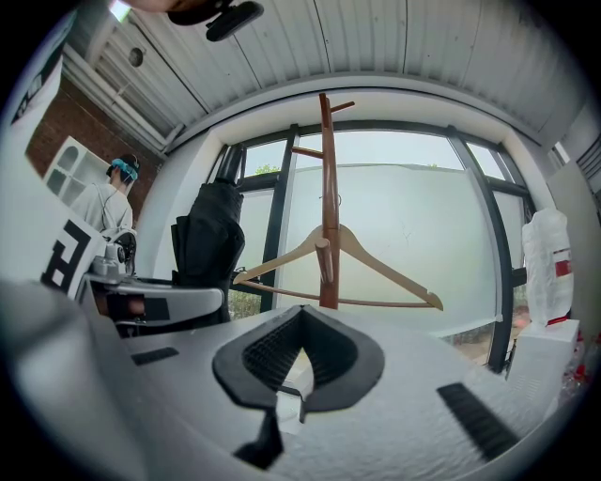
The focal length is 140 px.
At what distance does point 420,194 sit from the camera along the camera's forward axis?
805 millimetres

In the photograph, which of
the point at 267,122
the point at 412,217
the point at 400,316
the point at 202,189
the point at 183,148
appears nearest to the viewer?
the point at 202,189

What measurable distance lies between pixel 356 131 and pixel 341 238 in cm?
140.9

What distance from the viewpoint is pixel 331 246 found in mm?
249

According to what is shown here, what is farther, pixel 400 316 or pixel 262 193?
pixel 262 193

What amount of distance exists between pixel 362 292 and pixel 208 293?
2.695ft

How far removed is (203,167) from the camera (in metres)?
1.241

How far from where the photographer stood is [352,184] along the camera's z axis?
3.172 feet

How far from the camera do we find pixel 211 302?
0.383 ft

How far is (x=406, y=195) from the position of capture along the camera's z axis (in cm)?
83.3

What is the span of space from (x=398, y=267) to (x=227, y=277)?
89.5 cm

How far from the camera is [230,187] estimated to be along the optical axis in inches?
6.54

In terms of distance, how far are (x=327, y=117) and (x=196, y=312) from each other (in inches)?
19.09

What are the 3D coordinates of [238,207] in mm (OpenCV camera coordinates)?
(-81, -39, 171)

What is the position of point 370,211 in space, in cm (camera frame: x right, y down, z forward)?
(45.1, -16.8, 87.6)

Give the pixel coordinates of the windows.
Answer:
(404,226)

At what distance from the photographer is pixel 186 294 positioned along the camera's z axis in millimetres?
97

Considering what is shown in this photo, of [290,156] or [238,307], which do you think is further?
[290,156]
